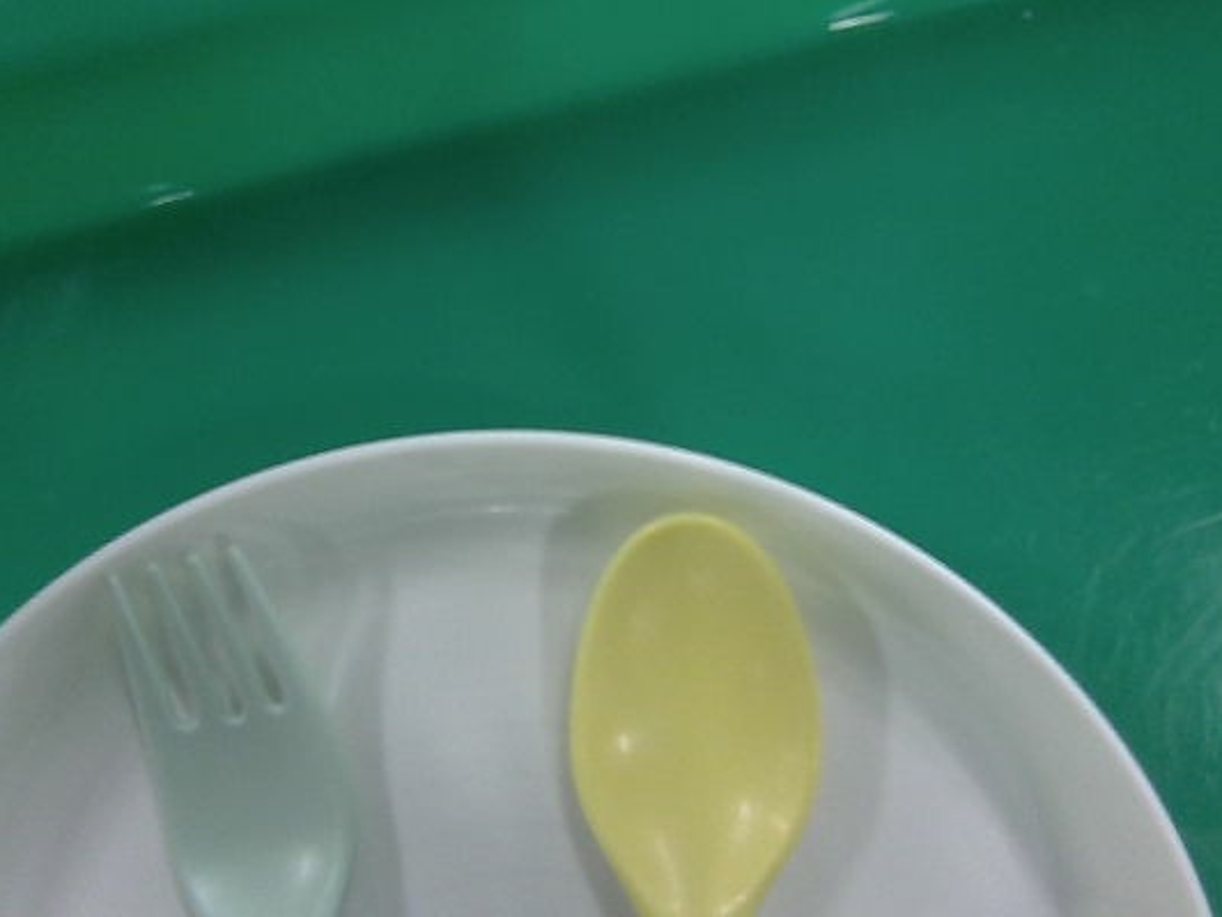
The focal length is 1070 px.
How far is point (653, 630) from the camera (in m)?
0.142
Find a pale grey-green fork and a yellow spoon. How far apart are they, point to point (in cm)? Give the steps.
Pale grey-green fork: pixel (228, 798), depth ≈ 14.7 cm
Yellow spoon: pixel (699, 727), depth ≈ 14.0 cm
Offset across the image ≈ 6.5 cm
Depth offset = 14.7 - 14.0 = 0.7 cm
Distance = √(offset across the image² + depth offset²) = √(6.5² + 0.7²) = 6.5 cm
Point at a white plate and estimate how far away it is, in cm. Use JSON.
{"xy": [1009, 846], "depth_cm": 14.5}
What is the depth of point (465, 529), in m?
0.145
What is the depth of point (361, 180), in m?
0.153
